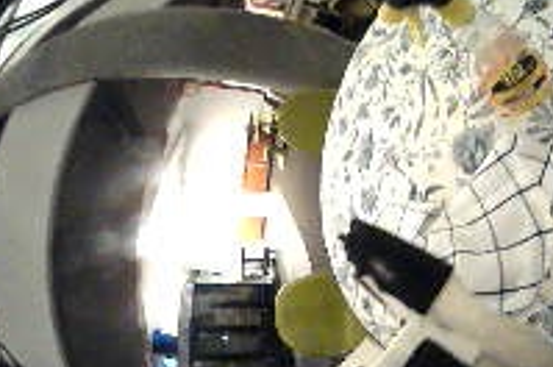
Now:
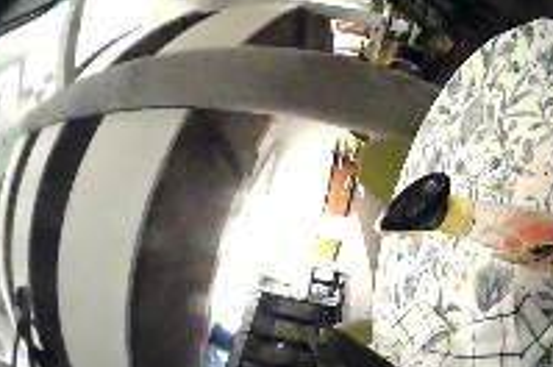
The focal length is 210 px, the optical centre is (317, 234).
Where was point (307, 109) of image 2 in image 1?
[223, 68]
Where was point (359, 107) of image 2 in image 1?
[281, 62]
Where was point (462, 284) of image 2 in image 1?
[437, 163]
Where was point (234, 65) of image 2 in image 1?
[148, 28]
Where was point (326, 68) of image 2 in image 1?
[246, 24]
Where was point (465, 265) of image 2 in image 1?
[434, 145]
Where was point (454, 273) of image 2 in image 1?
[424, 157]
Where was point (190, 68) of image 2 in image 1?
[102, 37]
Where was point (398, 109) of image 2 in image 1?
[320, 64]
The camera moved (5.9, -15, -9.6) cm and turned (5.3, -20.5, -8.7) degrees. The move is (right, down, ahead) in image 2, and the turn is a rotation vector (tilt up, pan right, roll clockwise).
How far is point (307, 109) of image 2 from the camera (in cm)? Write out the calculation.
Match in image 1: (223, 68)
Lens distortion: too large to triangulate
Depth by eye ~ 152.4 cm
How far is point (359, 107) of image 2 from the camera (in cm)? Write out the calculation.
Match in image 1: (281, 62)
Lens distortion: too large to triangulate
Depth by eye ~ 143.8 cm
